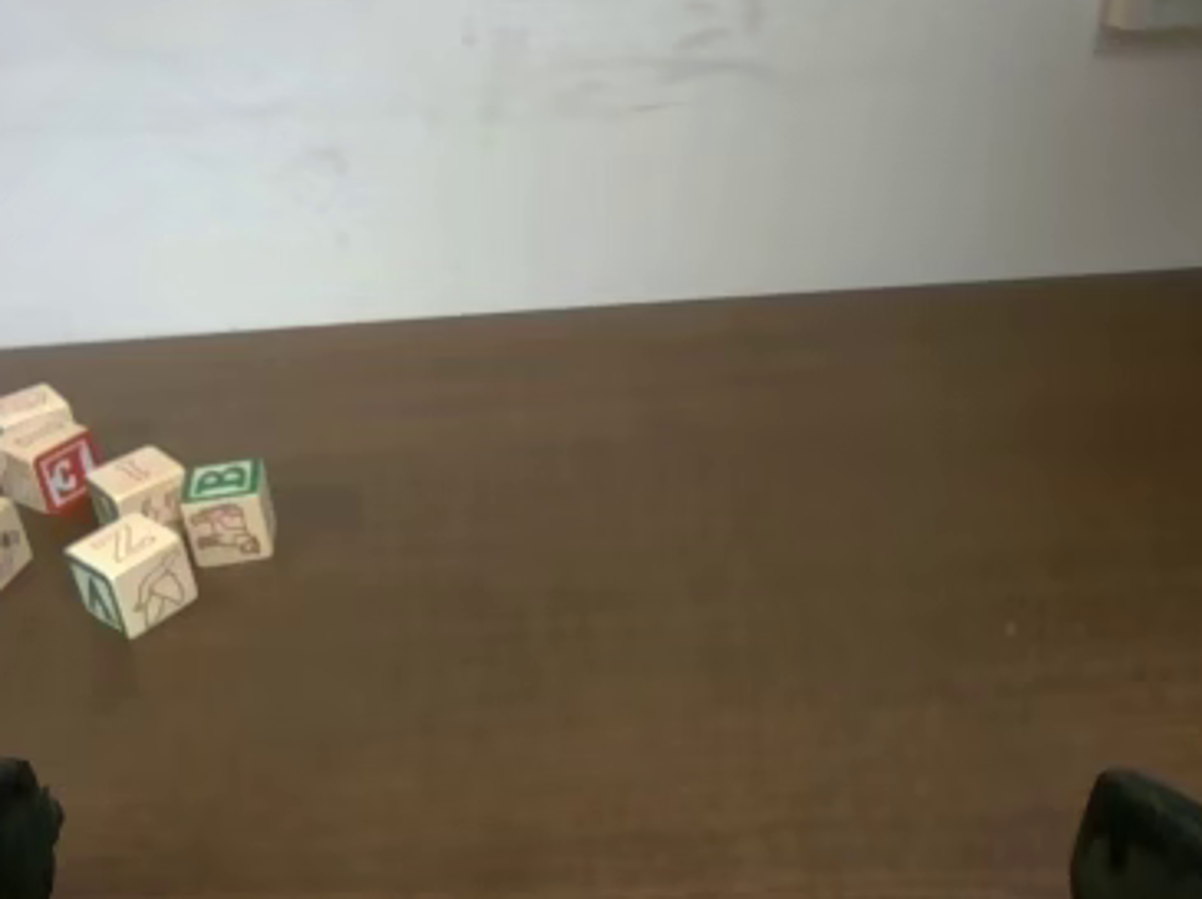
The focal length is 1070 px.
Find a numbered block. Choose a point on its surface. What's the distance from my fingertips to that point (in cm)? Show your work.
Where the fingertips would meet: pixel (554, 820), depth ≈ 9.5 cm
Numbered block: pixel (130, 568), depth ≈ 38.0 cm
Ahead = object depth - fingertip depth = 38.0 - 9.5 = 28.5 cm
Right of the fingertips ≈ -15.2 cm
Down from the fingertips ≈ 1.5 cm
Straight-line distance = sqrt(ahead^2 + right^2 + down^2) = sqrt(28.5^2 + (-15.2)^2 + 1.5^2) = 32.3 cm
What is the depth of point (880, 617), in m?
0.38
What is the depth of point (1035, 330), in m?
0.58
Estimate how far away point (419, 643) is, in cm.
37.9
